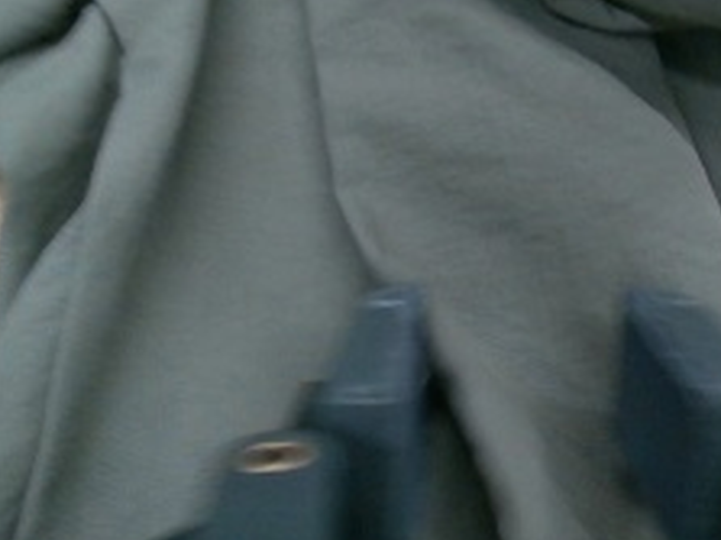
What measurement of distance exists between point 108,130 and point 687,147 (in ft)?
0.346

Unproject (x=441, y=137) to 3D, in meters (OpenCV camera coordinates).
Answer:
(0.015, -0.024, 0.127)

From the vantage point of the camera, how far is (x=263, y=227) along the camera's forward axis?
123 millimetres

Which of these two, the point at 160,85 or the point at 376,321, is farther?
the point at 160,85

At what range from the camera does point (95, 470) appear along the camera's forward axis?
100mm

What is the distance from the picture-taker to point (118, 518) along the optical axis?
0.097 metres

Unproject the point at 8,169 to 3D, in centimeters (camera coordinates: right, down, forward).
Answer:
(-5.8, -1.7, 12.8)

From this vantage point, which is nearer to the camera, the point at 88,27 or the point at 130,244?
the point at 130,244

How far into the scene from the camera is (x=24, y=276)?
119 millimetres

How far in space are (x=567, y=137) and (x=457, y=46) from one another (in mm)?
32

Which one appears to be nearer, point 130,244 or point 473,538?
point 473,538

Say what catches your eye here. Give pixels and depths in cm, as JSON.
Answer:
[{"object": "shorts", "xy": [505, 121], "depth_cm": 12.7}]

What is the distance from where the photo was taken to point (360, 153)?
0.426 ft

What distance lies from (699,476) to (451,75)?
3.68 inches

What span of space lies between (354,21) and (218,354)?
7.9cm

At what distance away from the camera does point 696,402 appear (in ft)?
0.221

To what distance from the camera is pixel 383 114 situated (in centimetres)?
13.3

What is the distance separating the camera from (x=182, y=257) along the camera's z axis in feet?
0.396
